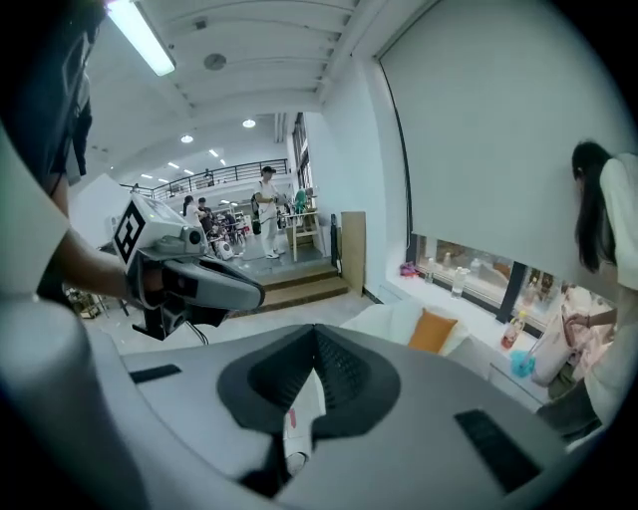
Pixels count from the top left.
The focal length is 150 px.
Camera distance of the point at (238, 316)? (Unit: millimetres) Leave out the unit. 1621
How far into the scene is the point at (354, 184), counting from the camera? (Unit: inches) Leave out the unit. 63.5
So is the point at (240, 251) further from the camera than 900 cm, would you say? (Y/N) N
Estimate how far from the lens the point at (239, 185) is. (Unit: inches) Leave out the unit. 141.7
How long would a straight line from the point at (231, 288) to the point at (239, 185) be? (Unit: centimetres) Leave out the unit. 438.6
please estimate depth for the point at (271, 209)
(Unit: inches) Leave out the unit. 110.4
